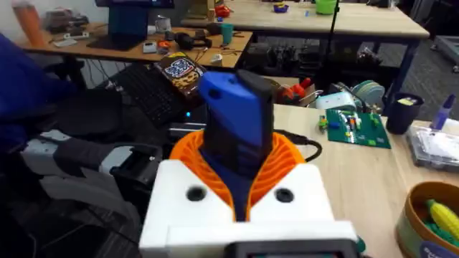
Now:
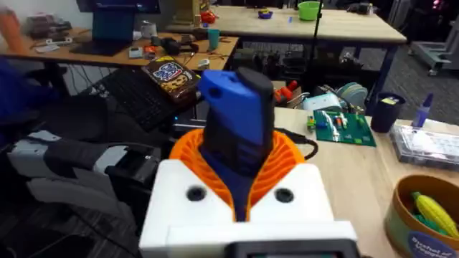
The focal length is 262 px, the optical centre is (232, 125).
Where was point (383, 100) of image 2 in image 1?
[399, 101]
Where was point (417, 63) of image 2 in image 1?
[440, 58]
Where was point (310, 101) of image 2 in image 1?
[324, 99]
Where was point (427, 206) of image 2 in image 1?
[441, 215]
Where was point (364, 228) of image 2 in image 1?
[375, 234]
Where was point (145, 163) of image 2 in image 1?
[150, 163]
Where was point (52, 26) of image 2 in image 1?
[70, 20]
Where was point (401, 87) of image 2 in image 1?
[422, 83]
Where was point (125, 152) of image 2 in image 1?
[130, 152]
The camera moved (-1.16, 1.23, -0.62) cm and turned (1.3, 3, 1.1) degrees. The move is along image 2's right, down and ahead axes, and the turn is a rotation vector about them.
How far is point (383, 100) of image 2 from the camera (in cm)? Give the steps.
In image 1: (399, 101)
Lens distortion: small
With the camera's turn undone = (399, 101) rotated by (-1.3, -3, -1.1) degrees = (380, 105)
Shift in y = 105 - 100 = 5 px, too small to triangulate
Depth by eye ≈ 74.0 cm
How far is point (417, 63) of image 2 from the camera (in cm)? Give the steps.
In image 1: (440, 58)
Lens distortion: small
With the camera's turn undone = (440, 58) rotated by (-1.3, -3, -1.1) degrees = (416, 63)
Shift in x = 416 - 417 = -1 px, too small to triangulate
Depth by eye ≈ 373.1 cm
